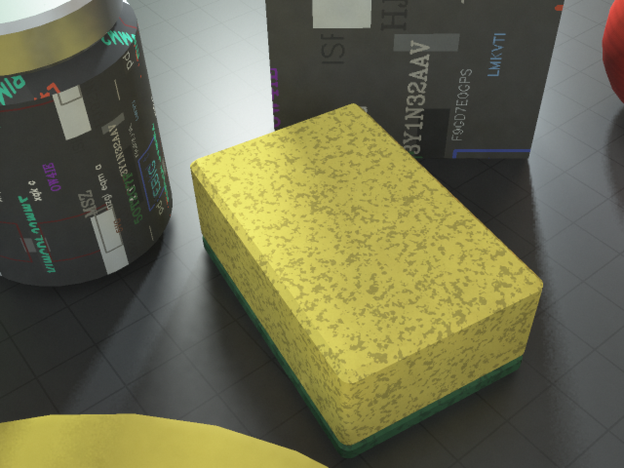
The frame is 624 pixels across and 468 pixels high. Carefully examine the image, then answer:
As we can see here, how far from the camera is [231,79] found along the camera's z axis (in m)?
0.34

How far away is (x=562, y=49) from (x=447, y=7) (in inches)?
4.76

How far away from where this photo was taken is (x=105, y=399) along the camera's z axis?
22.5cm

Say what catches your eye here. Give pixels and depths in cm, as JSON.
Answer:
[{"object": "sponge", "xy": [363, 274], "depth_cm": 20.6}]

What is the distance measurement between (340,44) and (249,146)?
5.1cm

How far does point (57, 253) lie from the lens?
239 mm

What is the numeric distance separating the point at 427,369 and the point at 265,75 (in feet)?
0.60

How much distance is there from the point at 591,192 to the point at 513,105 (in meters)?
0.04

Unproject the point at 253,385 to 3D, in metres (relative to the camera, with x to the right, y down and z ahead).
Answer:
(-0.017, 0.044, 0.228)

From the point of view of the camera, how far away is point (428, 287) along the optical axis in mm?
202

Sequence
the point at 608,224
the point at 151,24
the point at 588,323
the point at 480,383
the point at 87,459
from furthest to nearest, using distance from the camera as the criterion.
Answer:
1. the point at 151,24
2. the point at 608,224
3. the point at 588,323
4. the point at 480,383
5. the point at 87,459

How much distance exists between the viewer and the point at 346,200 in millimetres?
226

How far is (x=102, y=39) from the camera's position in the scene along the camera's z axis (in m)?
0.21

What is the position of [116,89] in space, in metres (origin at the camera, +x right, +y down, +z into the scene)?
(-0.055, -0.041, 0.217)

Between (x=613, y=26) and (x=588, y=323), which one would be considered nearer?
(x=588, y=323)

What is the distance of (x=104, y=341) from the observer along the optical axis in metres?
0.24

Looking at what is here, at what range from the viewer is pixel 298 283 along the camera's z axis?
204mm

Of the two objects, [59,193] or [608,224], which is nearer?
[59,193]
